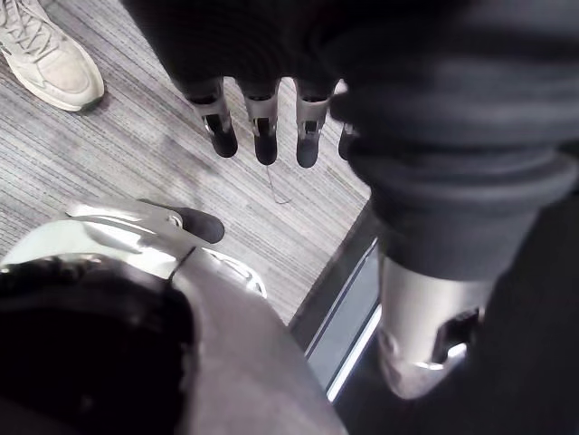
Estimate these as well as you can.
Question: how much deeper in the frame is the grey striped carpet at <136, 154> than pixel <205, 304>
Answer: around 40.3 cm

Question: Tell me the distance from the viewpoint to pixel <92, 302>.
Answer: around 12.7 cm

Question: For my depth test, please say which of pixel <80, 278> and pixel <511, 207> is the farther object.
Answer: pixel <80, 278>

Question: Depth estimate for pixel <66, 276>, please.
Answer: around 13.2 cm

